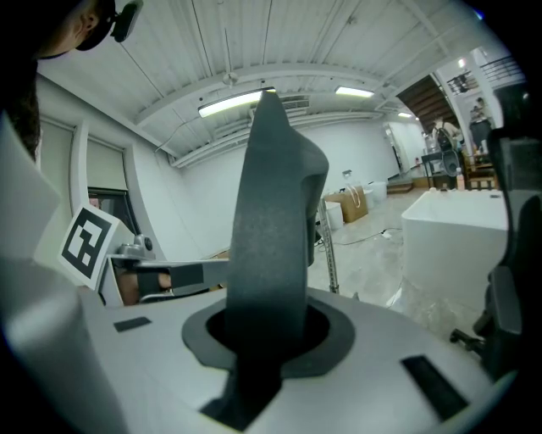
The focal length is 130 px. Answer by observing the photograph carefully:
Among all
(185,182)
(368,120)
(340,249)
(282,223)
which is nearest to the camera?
(282,223)

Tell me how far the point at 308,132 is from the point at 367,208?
2.34 metres

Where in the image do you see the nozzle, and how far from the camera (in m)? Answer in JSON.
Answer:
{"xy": [273, 219], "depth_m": 0.062}

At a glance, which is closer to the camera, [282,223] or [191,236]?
[282,223]

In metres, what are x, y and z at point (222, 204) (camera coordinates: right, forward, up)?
(-1.115, 2.755, 0.317)

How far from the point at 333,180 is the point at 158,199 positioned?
3.66 metres

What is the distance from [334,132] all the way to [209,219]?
397.6 cm

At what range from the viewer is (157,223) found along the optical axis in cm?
137.4

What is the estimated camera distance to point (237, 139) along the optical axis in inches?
93.21

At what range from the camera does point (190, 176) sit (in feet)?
8.57

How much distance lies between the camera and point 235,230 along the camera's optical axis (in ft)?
0.21

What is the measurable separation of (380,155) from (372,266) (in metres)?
4.07

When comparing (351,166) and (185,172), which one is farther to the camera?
(351,166)

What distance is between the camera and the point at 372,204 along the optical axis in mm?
2551

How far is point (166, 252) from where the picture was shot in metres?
1.37

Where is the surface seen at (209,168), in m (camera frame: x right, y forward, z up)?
(-1.423, 2.642, 1.155)

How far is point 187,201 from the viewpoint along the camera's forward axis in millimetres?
2443

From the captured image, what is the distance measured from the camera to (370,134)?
3036 millimetres
